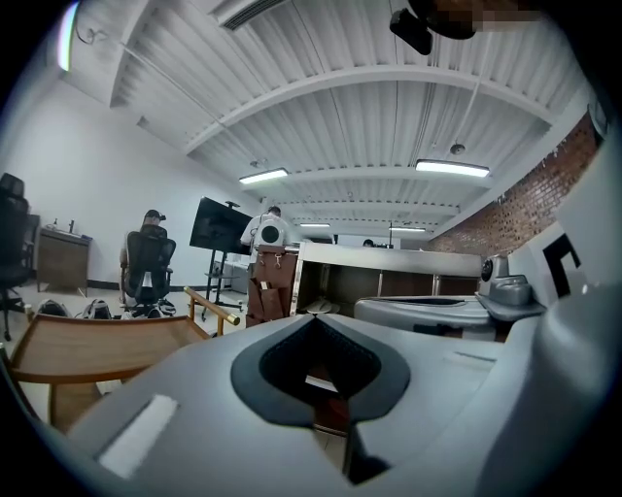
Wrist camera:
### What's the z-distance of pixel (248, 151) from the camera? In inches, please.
~93.6 in.

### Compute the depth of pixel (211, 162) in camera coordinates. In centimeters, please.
~264.6 cm.

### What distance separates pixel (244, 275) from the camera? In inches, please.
~120.1 in.

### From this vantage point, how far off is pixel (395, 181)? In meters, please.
~2.672 m.

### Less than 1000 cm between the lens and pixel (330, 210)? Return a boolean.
True

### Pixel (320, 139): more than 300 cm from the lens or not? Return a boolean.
False

